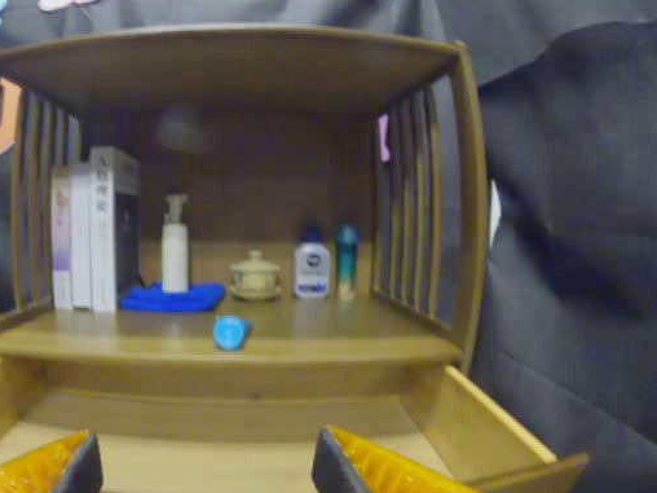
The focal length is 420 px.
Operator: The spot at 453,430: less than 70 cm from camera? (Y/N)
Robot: Y.
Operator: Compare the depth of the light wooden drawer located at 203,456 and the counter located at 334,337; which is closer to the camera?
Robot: The light wooden drawer.
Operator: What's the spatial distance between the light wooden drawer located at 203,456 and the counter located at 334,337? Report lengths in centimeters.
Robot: About 20.9 cm.
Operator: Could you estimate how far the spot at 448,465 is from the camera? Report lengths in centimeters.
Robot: About 34.9 cm.
